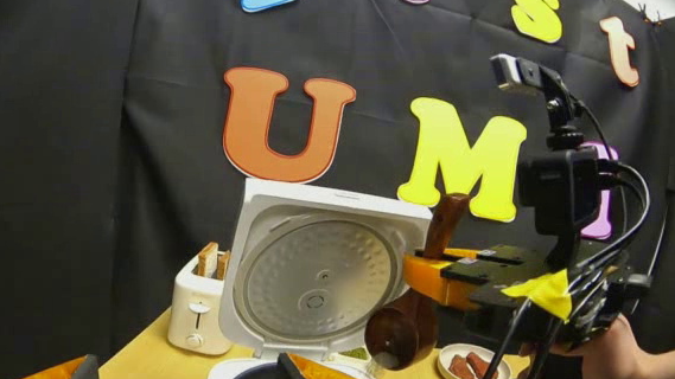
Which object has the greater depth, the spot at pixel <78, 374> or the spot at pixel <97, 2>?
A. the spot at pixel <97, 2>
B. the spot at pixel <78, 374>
A.
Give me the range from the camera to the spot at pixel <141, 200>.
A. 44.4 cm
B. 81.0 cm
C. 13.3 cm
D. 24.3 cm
B.
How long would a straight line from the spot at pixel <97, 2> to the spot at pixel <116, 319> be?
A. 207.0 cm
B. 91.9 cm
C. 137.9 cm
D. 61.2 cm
B.
